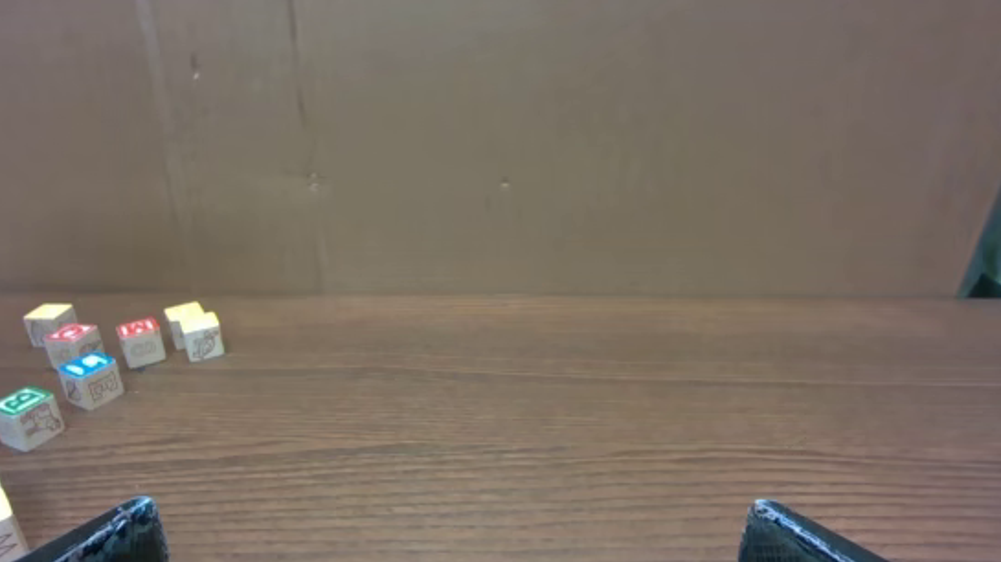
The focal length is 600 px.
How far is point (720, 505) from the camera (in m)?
0.349
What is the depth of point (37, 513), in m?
0.355
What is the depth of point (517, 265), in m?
0.615
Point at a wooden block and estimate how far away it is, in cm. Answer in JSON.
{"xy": [26, 415], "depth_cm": 40.1}
